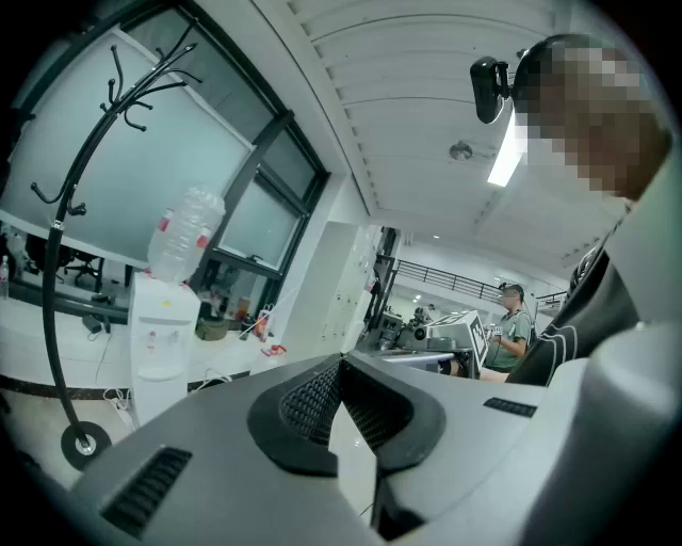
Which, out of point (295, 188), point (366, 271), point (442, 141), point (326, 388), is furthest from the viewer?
point (366, 271)

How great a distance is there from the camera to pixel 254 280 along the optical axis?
1814 mm

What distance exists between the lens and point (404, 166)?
1.805m

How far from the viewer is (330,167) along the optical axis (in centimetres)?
194.4

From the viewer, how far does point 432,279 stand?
19.645 feet

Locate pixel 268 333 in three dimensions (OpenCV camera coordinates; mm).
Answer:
(-709, 619, 1486)

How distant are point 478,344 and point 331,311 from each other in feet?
4.749

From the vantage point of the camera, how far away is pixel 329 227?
70.01 inches

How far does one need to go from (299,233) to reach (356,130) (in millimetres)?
1421

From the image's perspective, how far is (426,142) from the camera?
1.333 m

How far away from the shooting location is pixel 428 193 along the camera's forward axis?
205.2 cm

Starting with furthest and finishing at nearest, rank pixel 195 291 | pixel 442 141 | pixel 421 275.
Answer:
pixel 421 275
pixel 442 141
pixel 195 291

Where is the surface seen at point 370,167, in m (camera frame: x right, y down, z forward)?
(0.456, -1.496, 2.062)

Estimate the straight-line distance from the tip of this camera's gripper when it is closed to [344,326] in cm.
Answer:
197.2

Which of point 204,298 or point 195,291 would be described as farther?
point 204,298

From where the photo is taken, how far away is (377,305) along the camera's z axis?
11.490ft

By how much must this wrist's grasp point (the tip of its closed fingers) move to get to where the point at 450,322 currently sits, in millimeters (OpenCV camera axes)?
(142, 15, 76)

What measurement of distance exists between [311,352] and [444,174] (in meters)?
2.550

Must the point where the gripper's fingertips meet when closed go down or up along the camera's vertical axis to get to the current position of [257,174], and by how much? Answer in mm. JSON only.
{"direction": "up", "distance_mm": 938}

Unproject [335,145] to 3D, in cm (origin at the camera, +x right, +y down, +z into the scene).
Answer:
(-3.9, -144.1, 156.1)

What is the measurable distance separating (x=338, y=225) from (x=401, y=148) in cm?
120.9

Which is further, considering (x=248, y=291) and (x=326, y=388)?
(x=248, y=291)

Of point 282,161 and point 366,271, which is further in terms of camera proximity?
point 366,271

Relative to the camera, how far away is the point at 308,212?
1904 mm

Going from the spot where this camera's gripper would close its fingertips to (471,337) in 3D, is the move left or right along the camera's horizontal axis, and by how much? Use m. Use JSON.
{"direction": "right", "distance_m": 0.161}

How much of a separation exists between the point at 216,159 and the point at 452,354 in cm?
165.3

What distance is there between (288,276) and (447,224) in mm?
2637
